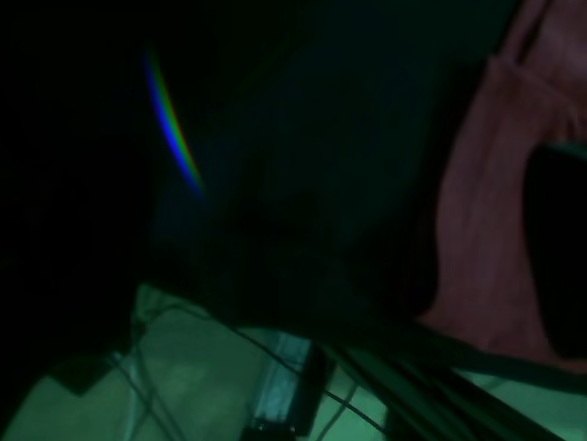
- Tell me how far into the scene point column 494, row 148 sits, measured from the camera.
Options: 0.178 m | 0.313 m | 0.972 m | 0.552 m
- 0.178 m
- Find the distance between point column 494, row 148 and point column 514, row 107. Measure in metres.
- 0.017 m
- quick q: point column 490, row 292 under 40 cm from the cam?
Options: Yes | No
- Yes
